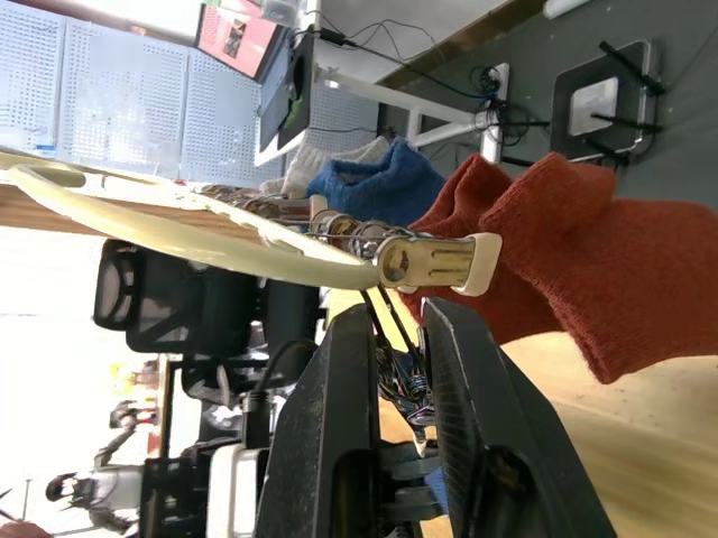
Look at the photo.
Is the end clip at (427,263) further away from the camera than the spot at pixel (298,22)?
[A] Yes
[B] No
B
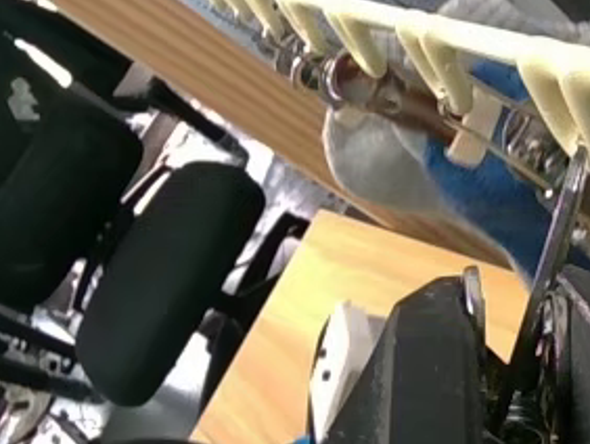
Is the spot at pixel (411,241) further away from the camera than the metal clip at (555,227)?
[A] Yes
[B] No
A
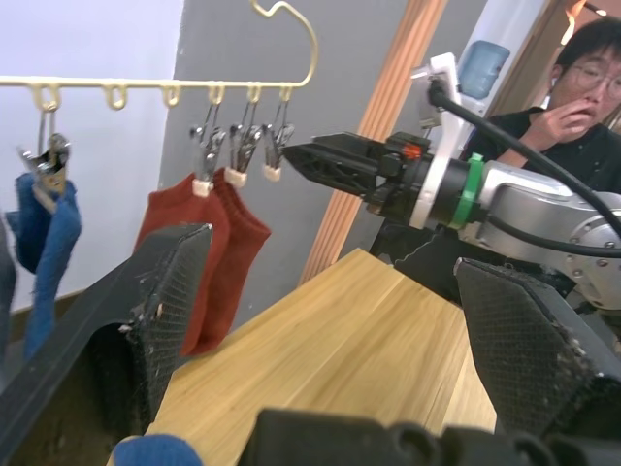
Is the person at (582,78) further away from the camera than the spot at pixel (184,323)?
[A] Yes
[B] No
A
